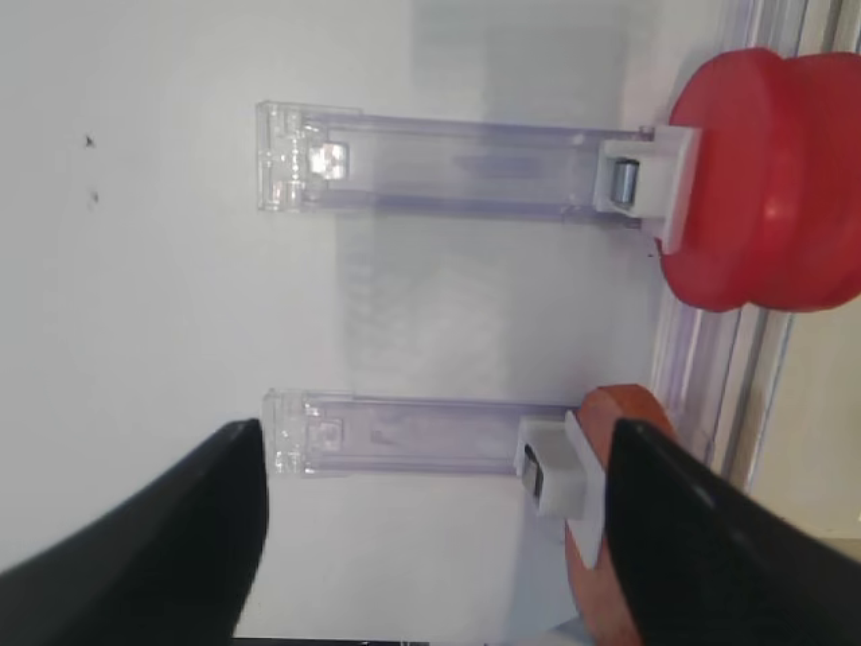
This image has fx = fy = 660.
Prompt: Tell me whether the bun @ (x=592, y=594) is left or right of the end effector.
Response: Right, as far as I can tell.

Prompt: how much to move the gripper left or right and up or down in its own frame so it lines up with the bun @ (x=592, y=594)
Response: It's 5.6 cm to the right and 11.4 cm down in the gripper's frame.

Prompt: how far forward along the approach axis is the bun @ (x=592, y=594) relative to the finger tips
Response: 7.6 cm or so.

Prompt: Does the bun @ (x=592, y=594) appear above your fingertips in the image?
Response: No.

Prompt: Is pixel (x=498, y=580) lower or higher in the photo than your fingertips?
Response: In the photo, pixel (x=498, y=580) appears lower than the fingertips.

